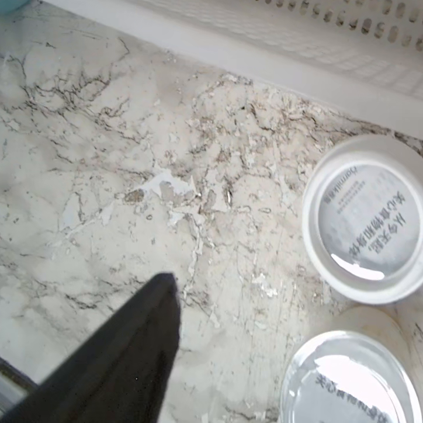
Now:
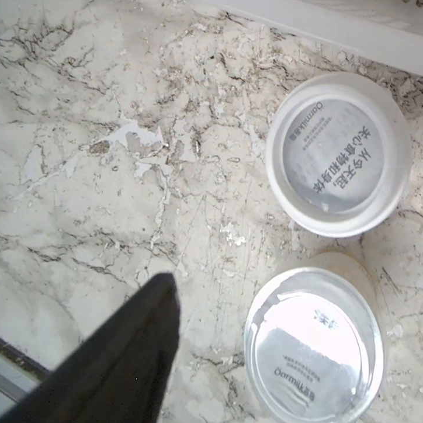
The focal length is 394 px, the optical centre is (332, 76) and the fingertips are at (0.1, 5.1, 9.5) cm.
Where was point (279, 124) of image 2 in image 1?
[315, 189]
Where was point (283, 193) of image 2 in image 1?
[318, 258]
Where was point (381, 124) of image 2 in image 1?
[415, 190]
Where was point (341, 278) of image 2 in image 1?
[377, 343]
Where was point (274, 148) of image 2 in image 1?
[310, 212]
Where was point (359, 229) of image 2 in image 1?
[395, 297]
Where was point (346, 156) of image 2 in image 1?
[381, 221]
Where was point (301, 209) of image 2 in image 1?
[337, 275]
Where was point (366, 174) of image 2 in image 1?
[401, 240]
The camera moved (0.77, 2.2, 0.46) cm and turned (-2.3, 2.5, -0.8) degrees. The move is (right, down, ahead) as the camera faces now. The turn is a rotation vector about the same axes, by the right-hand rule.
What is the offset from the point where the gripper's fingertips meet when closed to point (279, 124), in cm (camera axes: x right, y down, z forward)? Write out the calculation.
In image 1: (315, 189)
Lens distortion: small, but non-square pixels can throw off triangulation
Depth ≈ 18.5 cm
Right of the camera ≈ -2.5 cm
Down from the camera ≈ 2.1 cm
From the fingertips = (right, down, depth) − fingertips = (-2.5, 2.1, 18.5) − (0.1, 5.1, 9.5) = (-2.6, -3.0, 9.0) cm
Would closing now pinch that exact spot? no
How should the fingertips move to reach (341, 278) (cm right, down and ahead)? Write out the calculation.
In image 1: (377, 343)
Lens distortion: small, but non-square pixels can throw off triangulation
Depth ≈ 19.5 cm
Right of the camera ≈ 0.4 cm
Down from the camera ≈ 9.4 cm
From the fingertips = (right, down, depth) − fingertips = (0.4, 9.4, 19.5) − (0.1, 5.1, 9.5) = (0.3, 4.3, 10.0) cm
Would closing now pinch that exact spot? no
